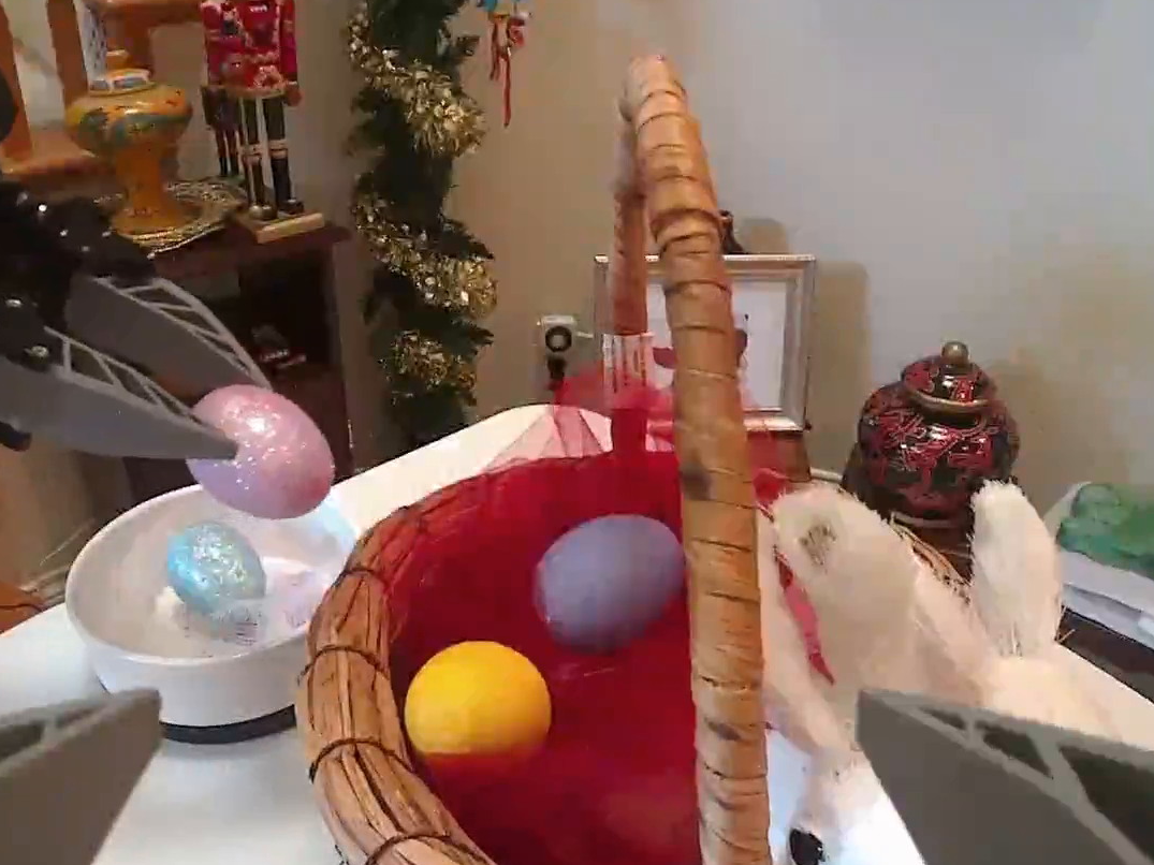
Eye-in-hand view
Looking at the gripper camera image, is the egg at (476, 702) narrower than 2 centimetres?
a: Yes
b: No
b
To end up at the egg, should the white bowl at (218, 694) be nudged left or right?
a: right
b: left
a
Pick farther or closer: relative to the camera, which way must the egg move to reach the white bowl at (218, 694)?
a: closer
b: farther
b
